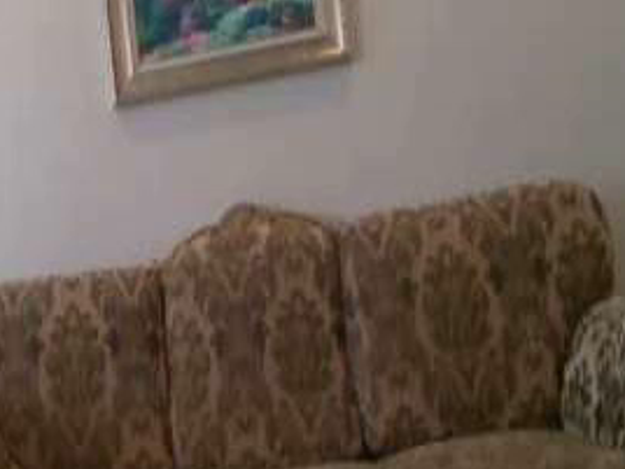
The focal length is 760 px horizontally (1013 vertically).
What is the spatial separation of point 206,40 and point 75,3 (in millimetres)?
463

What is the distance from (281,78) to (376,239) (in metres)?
0.58

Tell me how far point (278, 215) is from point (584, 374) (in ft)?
3.04

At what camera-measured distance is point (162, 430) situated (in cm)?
212.4

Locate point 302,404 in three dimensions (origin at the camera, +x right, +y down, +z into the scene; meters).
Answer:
(-0.038, 0.360, 2.155)

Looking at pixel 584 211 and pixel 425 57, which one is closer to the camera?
pixel 584 211

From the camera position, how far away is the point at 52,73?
2.51 meters

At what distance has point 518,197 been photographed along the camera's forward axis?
91.46 inches

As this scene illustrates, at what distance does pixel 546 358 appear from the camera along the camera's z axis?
7.215 ft

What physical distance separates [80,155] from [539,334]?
1488 millimetres

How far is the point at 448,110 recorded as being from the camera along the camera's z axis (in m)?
2.60

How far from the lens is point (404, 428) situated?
7.001 feet

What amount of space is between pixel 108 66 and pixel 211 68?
35.1 centimetres

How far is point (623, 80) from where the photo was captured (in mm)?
2646

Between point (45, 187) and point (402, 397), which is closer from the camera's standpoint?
point (402, 397)

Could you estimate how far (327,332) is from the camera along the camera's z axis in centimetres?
222.1

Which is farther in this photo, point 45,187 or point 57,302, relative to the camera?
point 45,187

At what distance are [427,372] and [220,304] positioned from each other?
60.0 cm

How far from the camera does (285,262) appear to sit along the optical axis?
226.2cm

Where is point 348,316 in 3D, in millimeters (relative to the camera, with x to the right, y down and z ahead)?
(93, 177, 2237)

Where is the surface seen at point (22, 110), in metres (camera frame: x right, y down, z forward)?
(-0.998, -0.322, 2.493)
